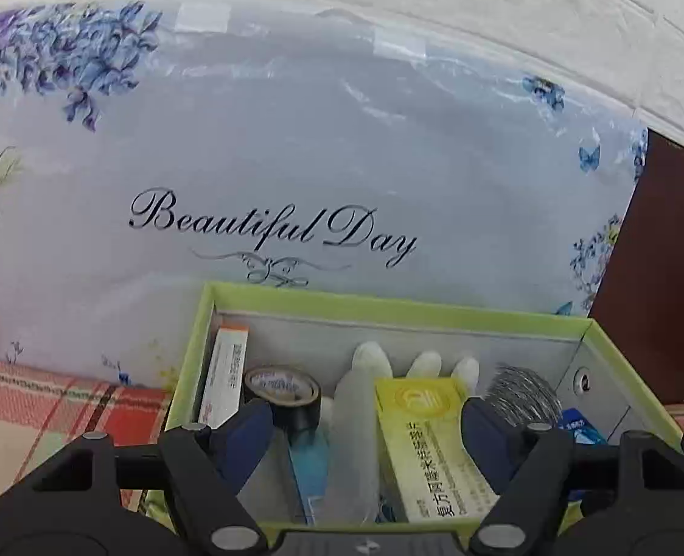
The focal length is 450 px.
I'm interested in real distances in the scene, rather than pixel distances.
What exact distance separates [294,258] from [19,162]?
187 mm

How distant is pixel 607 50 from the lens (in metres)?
0.243

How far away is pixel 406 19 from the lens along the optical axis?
0.232 metres

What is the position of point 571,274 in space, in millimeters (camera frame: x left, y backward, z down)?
(-162, -293, -3)

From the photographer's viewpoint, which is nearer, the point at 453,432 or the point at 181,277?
the point at 453,432

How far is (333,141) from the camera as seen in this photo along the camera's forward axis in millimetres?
240

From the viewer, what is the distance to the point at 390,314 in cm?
28.4

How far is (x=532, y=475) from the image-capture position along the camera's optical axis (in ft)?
0.235

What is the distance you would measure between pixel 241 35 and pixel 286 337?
0.182m

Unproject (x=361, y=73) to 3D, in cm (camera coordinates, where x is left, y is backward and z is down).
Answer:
(-0.9, -22.5, -10.9)

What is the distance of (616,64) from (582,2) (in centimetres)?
5.1

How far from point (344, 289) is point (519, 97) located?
15.9 cm

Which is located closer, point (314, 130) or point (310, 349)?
point (314, 130)

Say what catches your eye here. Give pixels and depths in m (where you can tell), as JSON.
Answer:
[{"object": "yellow carton", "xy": [427, 444], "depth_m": 0.235}, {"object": "white-orange carton", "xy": [227, 371], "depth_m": 0.233}, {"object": "steel scourer", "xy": [524, 393]}, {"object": "black tape roll", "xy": [285, 393], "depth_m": 0.238}, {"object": "white glove", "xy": [373, 365], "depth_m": 0.288}, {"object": "green open box", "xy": [384, 310], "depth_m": 0.283}]

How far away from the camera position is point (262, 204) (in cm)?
25.3

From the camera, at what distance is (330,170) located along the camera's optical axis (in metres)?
0.247

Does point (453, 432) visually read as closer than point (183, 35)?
No

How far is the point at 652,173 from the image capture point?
0.264 m
